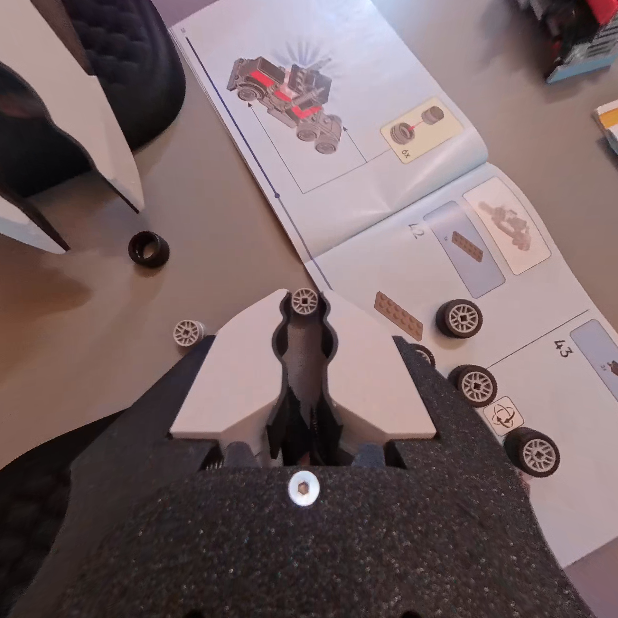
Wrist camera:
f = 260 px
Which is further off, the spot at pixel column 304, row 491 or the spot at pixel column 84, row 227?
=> the spot at pixel column 84, row 227
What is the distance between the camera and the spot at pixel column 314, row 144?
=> 163 mm
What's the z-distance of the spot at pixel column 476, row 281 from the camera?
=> 146 mm
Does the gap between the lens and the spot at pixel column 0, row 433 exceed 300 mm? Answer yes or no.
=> no
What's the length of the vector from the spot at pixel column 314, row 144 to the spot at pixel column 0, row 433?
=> 255 mm
